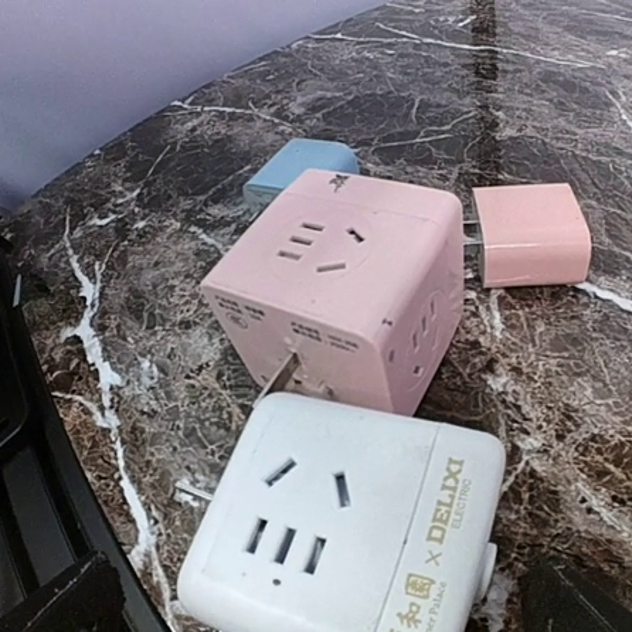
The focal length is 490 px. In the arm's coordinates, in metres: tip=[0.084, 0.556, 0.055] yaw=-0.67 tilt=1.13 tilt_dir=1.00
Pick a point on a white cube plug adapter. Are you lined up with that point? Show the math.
White cube plug adapter: at (343, 553)
Where the gripper would land, going straight down: (324, 588)
Offset right in the image ~ 0.007 m
Offset up in the image ~ 0.004 m
Image right, in the arm's axes = (cos(yaw), sin(yaw)) = (cos(-0.67), sin(-0.67)) = (0.784, -0.621)
Image up, in the arm's axes = (-sin(yaw), cos(yaw)) = (0.621, 0.784)
Move = offset right * image right + offset up * image up = 0.007 * (0.784, -0.621) + 0.004 * (0.621, 0.784) = (0.008, -0.001) m
Goal = tip + move = (0.084, 0.556) + (0.008, -0.001) = (0.092, 0.555) m
Distance to move = sqrt(0.008**2 + (-0.001)**2) = 0.008 m
Lined up (within 0.02 m)? 0.008 < 0.02, so yes
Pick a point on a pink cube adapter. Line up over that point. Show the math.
Pink cube adapter: at (536, 234)
Where the gripper would land, going straight down: (324, 588)
Offset right in the image ~ 0.077 m
Offset up in the image ~ 0.114 m
Image right, in the arm's axes = (cos(yaw), sin(yaw)) = (cos(-0.67), sin(-0.67)) = (0.784, -0.621)
Image up, in the arm's axes = (-sin(yaw), cos(yaw)) = (0.621, 0.784)
Move = offset right * image right + offset up * image up = 0.077 * (0.784, -0.621) + 0.114 * (0.621, 0.784) = (0.131, 0.042) m
Goal = tip + move = (0.084, 0.556) + (0.131, 0.042) = (0.215, 0.598) m
Distance to move = sqrt(0.131**2 + 0.042**2) = 0.138 m
Lined up before moving (within 0.02 m)? 0.138 >= 0.02, so no
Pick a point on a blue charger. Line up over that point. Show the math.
Blue charger: at (302, 155)
Where the gripper would land, going straight down: (324, 588)
Offset right in the image ~ -0.013 m
Offset up in the image ~ 0.195 m
Image right, in the arm's axes = (cos(yaw), sin(yaw)) = (cos(-0.67), sin(-0.67)) = (0.784, -0.621)
Image up, in the arm's axes = (-sin(yaw), cos(yaw)) = (0.621, 0.784)
Move = offset right * image right + offset up * image up = -0.013 * (0.784, -0.621) + 0.195 * (0.621, 0.784) = (0.111, 0.161) m
Goal = tip + move = (0.084, 0.556) + (0.111, 0.161) = (0.195, 0.717) m
Distance to move = sqrt(0.111**2 + 0.161**2) = 0.196 m
Lined up before moving (within 0.02 m)? 0.196 >= 0.02, so no
